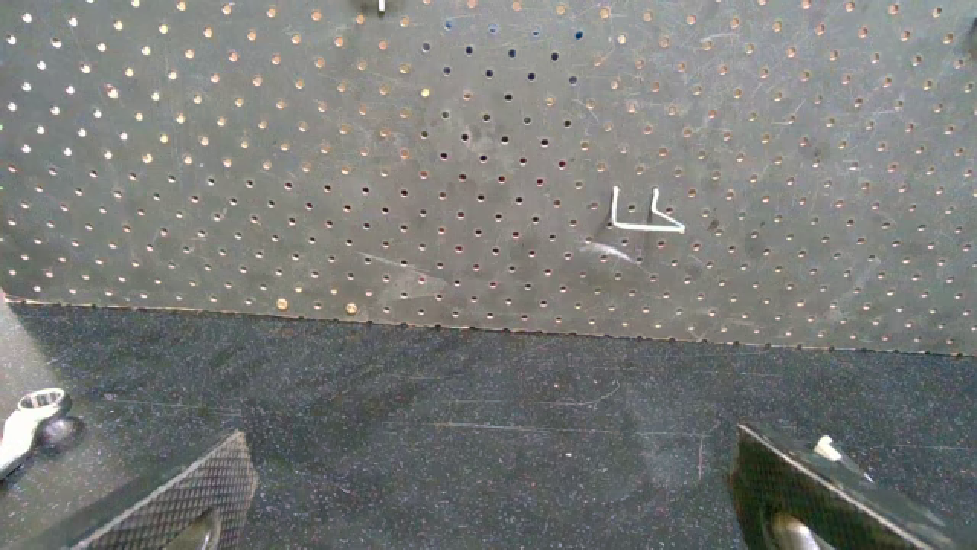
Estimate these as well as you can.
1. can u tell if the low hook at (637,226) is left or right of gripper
Right
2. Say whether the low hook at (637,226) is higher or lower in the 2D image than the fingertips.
Higher
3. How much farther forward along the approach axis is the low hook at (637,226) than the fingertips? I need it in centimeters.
Around 25.4 centimeters
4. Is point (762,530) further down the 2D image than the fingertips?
Yes
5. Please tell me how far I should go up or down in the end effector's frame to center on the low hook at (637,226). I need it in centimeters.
4.7 centimeters down
